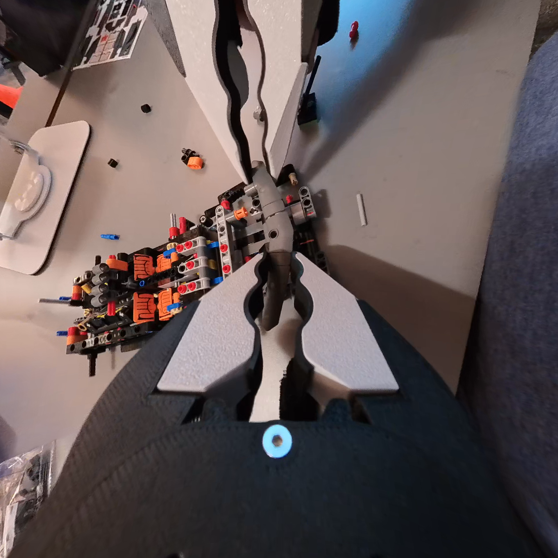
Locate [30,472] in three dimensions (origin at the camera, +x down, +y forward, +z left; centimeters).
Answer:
(18.2, 22.0, 23.4)

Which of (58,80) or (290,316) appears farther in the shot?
(58,80)

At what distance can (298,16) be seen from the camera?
104mm

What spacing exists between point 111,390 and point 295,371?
0.12 metres

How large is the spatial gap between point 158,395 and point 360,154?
0.19m

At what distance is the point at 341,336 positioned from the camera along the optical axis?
0.258ft

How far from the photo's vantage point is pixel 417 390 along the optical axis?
63 millimetres

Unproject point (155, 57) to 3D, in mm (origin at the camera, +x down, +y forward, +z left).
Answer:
(-284, 301, 159)

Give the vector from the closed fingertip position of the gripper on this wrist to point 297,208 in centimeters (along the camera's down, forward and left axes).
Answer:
(-3.3, 1.1, -1.2)

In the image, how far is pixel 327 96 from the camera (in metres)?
0.19

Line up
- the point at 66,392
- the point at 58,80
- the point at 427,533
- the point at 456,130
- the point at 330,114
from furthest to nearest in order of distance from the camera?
the point at 58,80 → the point at 66,392 → the point at 330,114 → the point at 456,130 → the point at 427,533

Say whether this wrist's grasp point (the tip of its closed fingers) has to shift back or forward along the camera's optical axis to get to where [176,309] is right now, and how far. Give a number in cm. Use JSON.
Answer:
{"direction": "forward", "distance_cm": 2.2}

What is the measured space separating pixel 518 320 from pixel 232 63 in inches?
7.91

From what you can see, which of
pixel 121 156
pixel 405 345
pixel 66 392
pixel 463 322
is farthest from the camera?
pixel 121 156

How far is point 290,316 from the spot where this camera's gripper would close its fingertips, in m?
0.05

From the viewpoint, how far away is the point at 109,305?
179mm

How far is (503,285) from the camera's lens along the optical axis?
11.3 cm

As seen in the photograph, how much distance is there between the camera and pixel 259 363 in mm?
75

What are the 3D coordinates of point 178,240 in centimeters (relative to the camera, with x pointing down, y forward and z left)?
(-3.0, 18.3, 7.8)

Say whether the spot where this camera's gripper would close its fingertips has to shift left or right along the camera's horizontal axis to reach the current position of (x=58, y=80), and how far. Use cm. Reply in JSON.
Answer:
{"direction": "left", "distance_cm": 37.6}

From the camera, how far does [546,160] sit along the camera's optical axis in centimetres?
10.0

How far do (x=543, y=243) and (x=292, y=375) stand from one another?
0.14 metres

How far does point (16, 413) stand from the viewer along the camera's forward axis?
0.27m

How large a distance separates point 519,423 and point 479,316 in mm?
52

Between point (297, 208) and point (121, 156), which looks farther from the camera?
point (121, 156)

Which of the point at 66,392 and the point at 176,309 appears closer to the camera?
the point at 176,309

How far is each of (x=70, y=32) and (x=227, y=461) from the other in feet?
2.22
